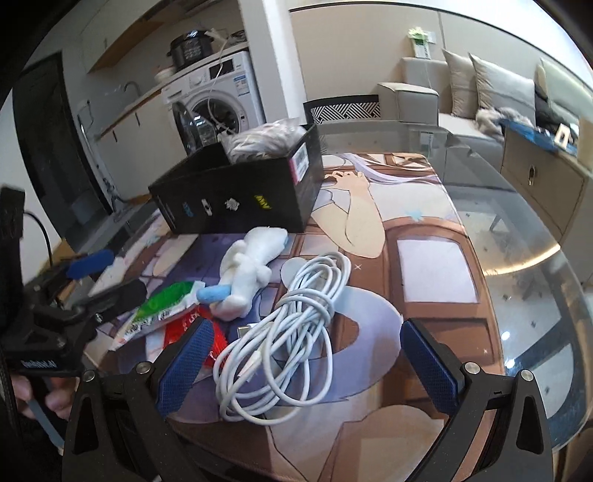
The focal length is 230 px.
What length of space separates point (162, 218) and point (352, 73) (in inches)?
61.51

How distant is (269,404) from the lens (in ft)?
0.34

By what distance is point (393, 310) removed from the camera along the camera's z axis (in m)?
0.14

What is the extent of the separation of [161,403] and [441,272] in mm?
180

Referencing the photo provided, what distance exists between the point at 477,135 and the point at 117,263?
4.014ft

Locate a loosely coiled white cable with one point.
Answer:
(296, 326)

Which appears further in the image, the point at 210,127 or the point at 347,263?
the point at 210,127

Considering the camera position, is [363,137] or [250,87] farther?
[250,87]

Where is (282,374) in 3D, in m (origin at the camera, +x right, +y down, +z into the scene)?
(-0.013, 0.062, 0.109)

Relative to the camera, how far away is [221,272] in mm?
162

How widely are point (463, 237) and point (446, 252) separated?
0.03 metres

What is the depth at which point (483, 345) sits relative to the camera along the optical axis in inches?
3.98

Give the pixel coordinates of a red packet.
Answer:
[178,329]

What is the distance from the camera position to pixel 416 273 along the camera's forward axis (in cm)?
15.3

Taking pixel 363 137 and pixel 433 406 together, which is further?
pixel 363 137

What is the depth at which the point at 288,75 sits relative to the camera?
97.7 cm

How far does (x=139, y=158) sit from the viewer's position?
1398 mm

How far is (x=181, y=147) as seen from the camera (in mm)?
1309

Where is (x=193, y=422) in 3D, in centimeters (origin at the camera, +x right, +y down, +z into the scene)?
(-6.9, 10.1, 9.8)
